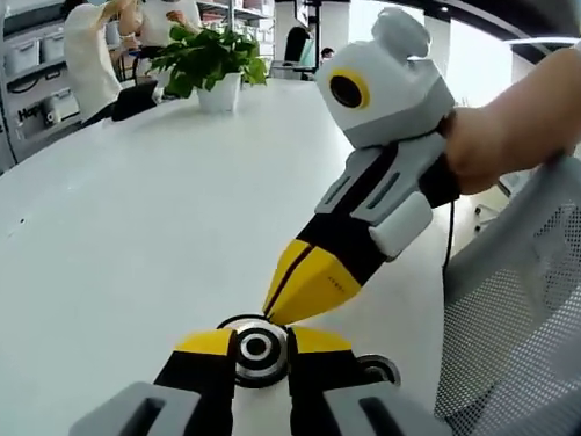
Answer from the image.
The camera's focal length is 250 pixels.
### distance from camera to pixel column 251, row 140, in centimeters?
approximately 48.9 centimeters

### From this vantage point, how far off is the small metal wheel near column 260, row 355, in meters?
approximately 0.136 meters

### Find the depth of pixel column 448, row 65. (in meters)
approximately 3.356 meters

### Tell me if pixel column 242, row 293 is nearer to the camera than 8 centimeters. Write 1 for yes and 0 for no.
0

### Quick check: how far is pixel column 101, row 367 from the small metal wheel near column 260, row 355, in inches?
approximately 5.1 inches

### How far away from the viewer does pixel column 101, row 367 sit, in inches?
approximately 4.7 inches

